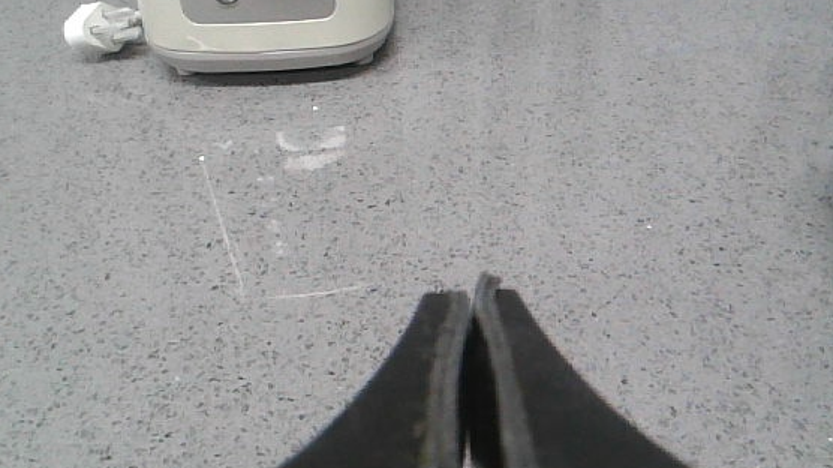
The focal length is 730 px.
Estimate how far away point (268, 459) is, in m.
0.252
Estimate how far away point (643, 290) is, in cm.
31.4
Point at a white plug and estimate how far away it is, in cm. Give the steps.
Pixel: (99, 29)
Edges: (103, 2), (103, 54)
Span in pixels = 54 - 2 = 52 px
Physical span ≈ 3.3 cm
Distance = focal length · physical span / span in pixels = 730 · 3.3 / 52 = 46.3 cm
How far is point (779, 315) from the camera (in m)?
0.303
